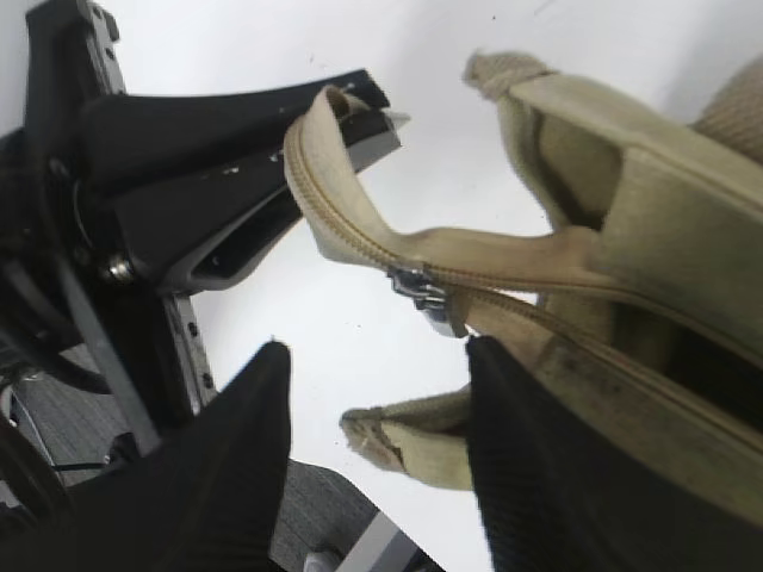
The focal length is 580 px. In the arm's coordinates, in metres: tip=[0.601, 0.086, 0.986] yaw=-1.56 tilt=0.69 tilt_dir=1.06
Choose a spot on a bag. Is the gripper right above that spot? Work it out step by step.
Bag: at (608, 387)
Spot straight below the gripper: (614, 277)
Offset right in the image: about 0.039 m
Offset up in the image: about 0.000 m
Image right, in the arm's axes = (cos(yaw), sin(yaw)) = (cos(-1.56), sin(-1.56)) = (0.011, -1.000)
Image up, in the arm's axes = (-sin(yaw), cos(yaw)) = (1.000, 0.011)
Move = offset right * image right + offset up * image up = 0.039 * (0.011, -1.000) + 0.000 * (1.000, 0.011) = (0.000, -0.039) m
New position = tip + move = (0.601, 0.086) + (0.000, -0.039) = (0.601, 0.047) m
Length of the move = sqrt(0.000^2 + (-0.039)^2) = 0.039 m
Lined up (within 0.02 m)? 0.039 >= 0.02, so no
